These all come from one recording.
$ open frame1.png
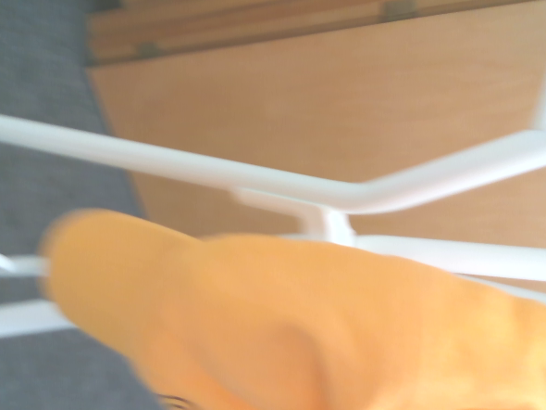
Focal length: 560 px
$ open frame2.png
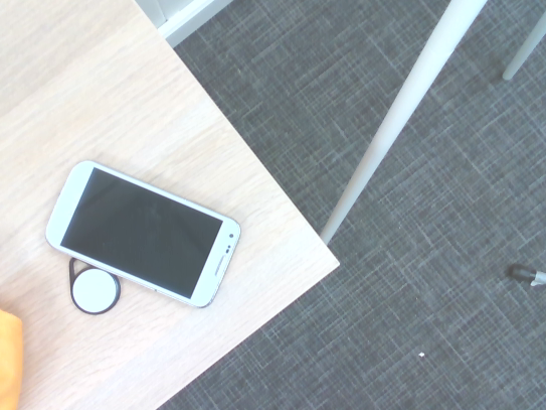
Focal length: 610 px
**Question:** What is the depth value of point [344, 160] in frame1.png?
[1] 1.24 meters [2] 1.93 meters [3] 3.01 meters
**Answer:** [2]

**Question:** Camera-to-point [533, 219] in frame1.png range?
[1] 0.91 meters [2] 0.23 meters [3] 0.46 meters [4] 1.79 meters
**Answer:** [4]

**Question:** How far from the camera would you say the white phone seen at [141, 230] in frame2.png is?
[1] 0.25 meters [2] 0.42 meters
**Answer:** [2]

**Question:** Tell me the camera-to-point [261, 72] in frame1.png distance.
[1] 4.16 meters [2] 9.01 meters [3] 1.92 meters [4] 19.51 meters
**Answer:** [3]

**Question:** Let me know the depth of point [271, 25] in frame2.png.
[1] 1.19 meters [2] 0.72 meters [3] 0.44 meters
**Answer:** [1]

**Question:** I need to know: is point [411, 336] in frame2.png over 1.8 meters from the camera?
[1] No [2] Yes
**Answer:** [1]

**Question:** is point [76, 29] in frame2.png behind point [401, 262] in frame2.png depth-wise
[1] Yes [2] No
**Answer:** [2]

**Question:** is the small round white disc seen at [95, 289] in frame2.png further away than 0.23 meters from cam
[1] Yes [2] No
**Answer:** [1]

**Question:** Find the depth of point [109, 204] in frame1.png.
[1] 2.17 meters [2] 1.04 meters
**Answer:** [1]

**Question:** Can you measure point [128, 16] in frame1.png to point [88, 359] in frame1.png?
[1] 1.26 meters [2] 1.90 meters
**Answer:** [1]

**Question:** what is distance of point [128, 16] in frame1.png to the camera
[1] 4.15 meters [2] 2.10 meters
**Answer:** [2]

